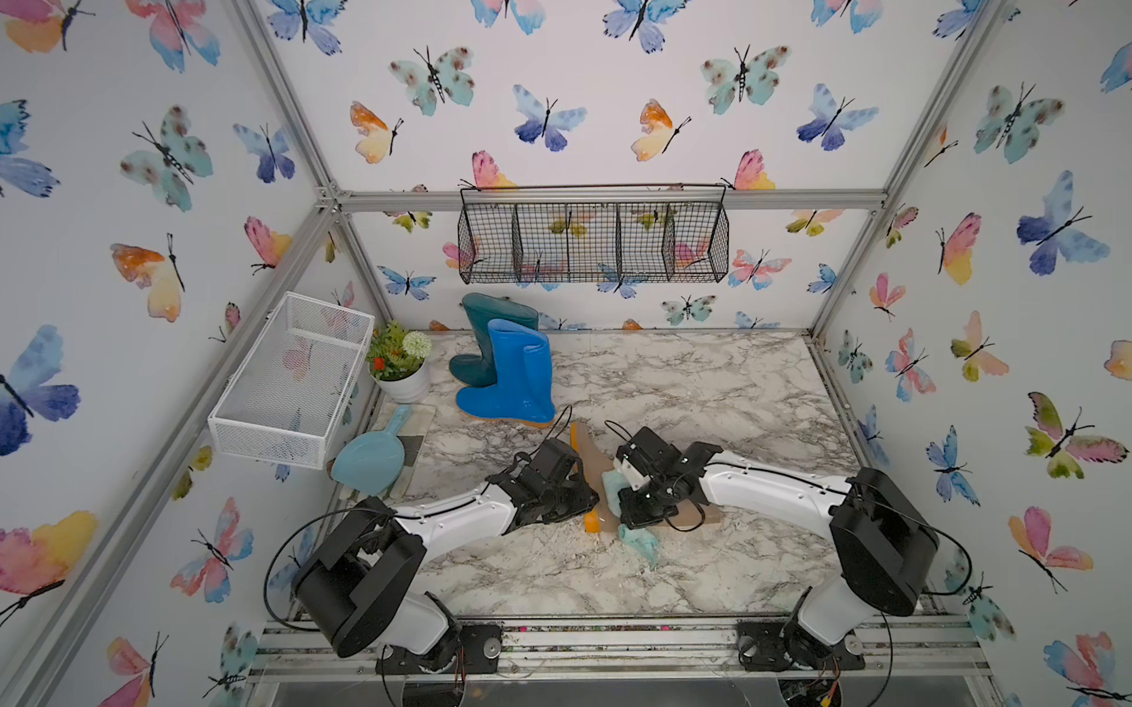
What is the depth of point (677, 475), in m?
0.635
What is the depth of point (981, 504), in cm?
75.5
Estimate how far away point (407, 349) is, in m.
0.981
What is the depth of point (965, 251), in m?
0.779
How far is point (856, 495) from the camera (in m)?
0.491
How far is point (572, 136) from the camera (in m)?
0.875
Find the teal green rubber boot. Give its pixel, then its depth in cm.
(472, 370), 108.9 cm
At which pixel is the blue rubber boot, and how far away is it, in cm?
(522, 357), 85.0 cm
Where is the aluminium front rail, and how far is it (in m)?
(925, 648), 0.765 m
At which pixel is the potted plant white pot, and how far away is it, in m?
(400, 369), 1.028 m
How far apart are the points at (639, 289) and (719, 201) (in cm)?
31.0
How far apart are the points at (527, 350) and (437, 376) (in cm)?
40.3
